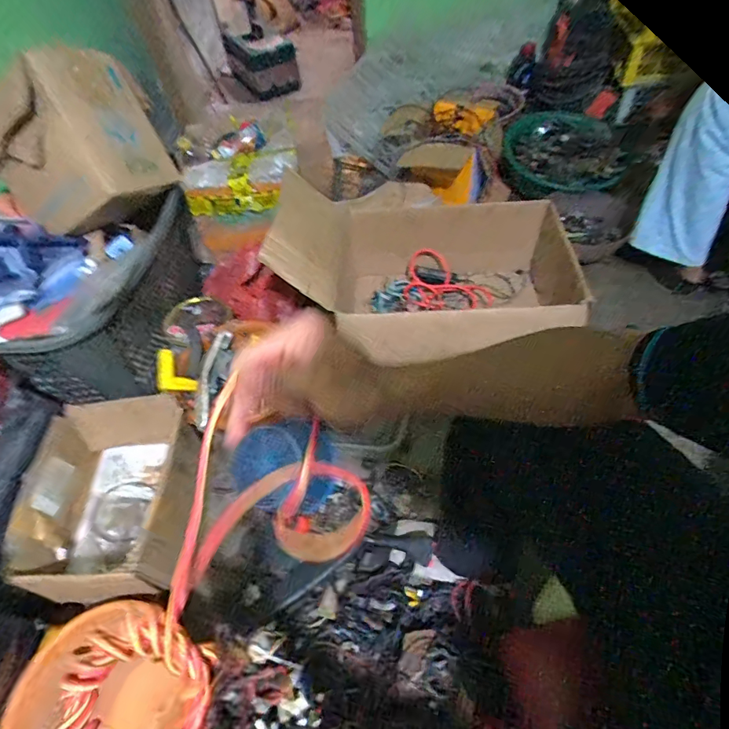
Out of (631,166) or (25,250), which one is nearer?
(25,250)

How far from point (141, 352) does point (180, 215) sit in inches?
13.26

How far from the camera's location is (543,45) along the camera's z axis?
5.333 ft

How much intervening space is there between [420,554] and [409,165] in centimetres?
100.4

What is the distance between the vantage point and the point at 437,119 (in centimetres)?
131.6

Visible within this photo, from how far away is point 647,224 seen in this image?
3.326ft

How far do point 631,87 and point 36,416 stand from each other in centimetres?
172.5

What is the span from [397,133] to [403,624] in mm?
1230

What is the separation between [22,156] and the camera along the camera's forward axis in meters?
0.844

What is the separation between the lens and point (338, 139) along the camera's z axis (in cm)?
159.0

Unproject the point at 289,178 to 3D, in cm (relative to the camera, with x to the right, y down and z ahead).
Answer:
(-16.5, -41.0, 99.9)

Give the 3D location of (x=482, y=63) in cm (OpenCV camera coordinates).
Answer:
(43.9, -111.9, 168.3)

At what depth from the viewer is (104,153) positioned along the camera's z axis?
863 mm

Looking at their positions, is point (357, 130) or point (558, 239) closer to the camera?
point (558, 239)

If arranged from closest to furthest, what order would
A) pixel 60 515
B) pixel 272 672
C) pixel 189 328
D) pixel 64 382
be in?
pixel 272 672 < pixel 60 515 < pixel 64 382 < pixel 189 328

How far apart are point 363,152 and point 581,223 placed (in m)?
0.794

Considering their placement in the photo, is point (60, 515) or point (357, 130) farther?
point (357, 130)

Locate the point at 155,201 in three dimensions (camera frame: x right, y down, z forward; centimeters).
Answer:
(-44.9, -35.0, 97.2)

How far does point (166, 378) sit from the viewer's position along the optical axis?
85.0 cm

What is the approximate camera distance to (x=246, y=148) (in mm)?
1073

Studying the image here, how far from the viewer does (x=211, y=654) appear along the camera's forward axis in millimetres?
715

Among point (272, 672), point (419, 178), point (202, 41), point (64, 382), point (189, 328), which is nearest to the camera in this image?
point (272, 672)

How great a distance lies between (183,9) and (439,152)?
1.829 metres
